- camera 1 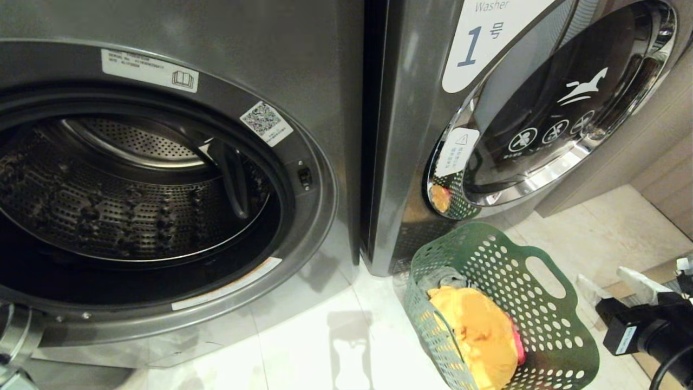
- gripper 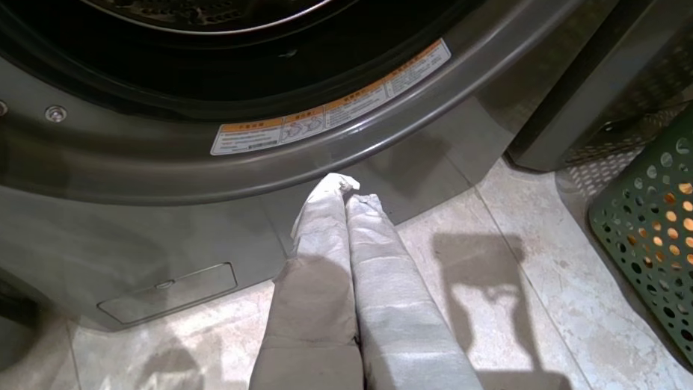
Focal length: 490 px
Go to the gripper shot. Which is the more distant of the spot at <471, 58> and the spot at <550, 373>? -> The spot at <550, 373>.
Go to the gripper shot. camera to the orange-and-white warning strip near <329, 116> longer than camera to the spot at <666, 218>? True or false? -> False.
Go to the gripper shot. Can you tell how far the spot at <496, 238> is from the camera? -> 79.8 centimeters.
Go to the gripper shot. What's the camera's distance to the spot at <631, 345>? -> 74.3 centimeters.
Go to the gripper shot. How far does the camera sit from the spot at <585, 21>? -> 50.1 centimeters.
